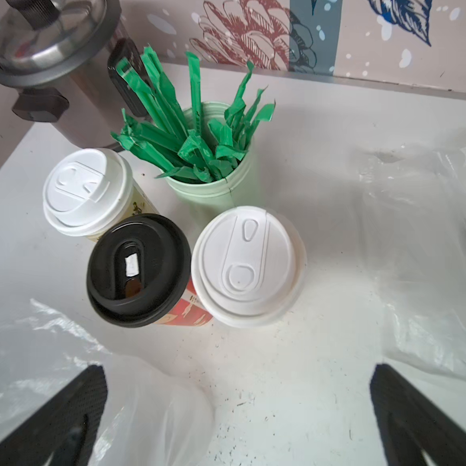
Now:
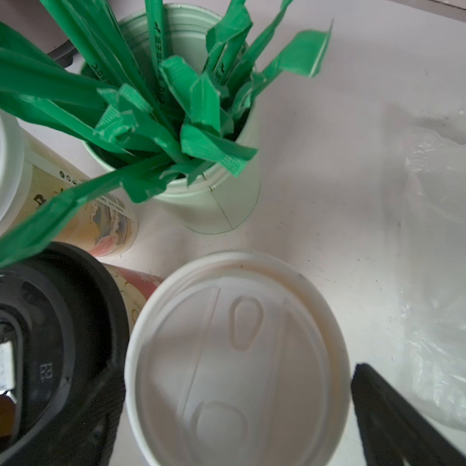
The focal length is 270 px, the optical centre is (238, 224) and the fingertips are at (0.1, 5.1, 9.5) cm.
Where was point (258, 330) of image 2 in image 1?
[256, 232]
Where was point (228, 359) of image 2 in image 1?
[242, 245]
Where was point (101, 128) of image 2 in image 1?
[181, 151]
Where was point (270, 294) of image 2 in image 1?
[261, 215]
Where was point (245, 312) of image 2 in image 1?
[249, 225]
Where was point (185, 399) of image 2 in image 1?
[222, 265]
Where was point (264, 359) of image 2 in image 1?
[259, 243]
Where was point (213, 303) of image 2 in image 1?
[234, 222]
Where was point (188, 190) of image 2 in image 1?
[217, 189]
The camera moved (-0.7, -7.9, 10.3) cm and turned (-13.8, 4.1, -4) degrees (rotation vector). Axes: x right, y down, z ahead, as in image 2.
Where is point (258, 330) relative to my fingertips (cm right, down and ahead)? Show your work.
In image 1: (256, 232)
Lens distortion: small
Without the rotation = (256, 232) rotated by (13.8, -4.1, 4) degrees = (238, 167)
Parallax in y = 167 - 330 = -163 px
Pixels from centre = 167 - 224 = -57 px
Depth = (focal length * move down - pixels from centre * move ahead) / parallax = (270 * (-7.9) - (-57) * 10.3) / (-163) = (-2133 - (-587.1)) / (-163) = -1545.9 / (-163) = 9.5 cm
Right of the camera ~ 0.7 cm
Down from the camera ~ 3.4 cm
Offset = (right, down, depth) - fingertips = (0.7, 3.4, 9.5) - (0.1, 5.1, 9.5) = (0.6, -1.7, 0.0) cm
Is that point where the fingertips would close? maybe
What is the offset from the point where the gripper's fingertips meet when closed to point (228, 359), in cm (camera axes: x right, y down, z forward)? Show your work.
In image 1: (242, 245)
Lens distortion: small
Without the rotation = (242, 245) rotated by (13.8, -4.1, 4) degrees = (223, 179)
Parallax in y = 179 - 359 = -180 px
Pixels from centre = 179 - 224 = -45 px
Depth = (focal length * move down - pixels from centre * move ahead) / parallax = (270 * (-7.9) - (-45) * 10.3) / (-180) = (-2133 - (-463.5)) / (-180) = -1669.5 / (-180) = 9.3 cm
Right of the camera ~ -0.3 cm
Down from the camera ~ 4.3 cm
Offset = (right, down, depth) - fingertips = (-0.3, 4.3, 9.3) - (0.1, 5.1, 9.5) = (-0.4, -0.8, -0.2) cm
Is that point where the fingertips would close? yes
